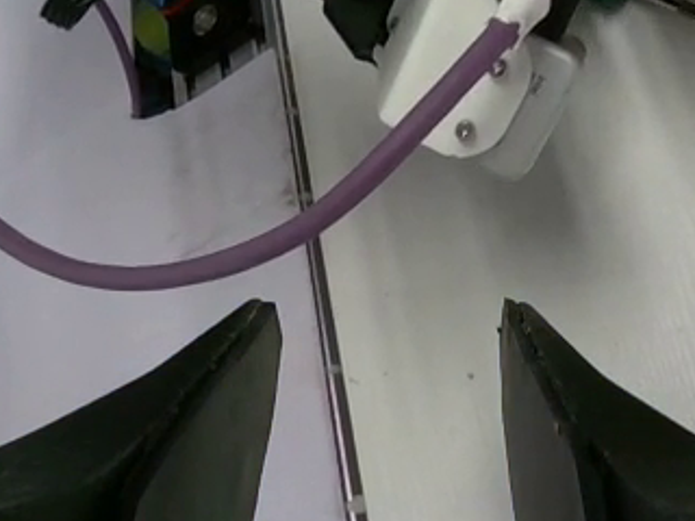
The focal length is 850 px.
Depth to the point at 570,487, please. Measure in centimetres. Approximately 8.2 cm
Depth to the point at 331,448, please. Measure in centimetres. Approximately 40.9 cm
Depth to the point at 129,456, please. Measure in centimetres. Approximately 8.4 cm
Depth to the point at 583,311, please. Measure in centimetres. Approximately 34.6 cm
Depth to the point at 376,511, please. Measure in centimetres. Approximately 38.7 cm
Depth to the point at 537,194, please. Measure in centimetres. Approximately 37.1 cm
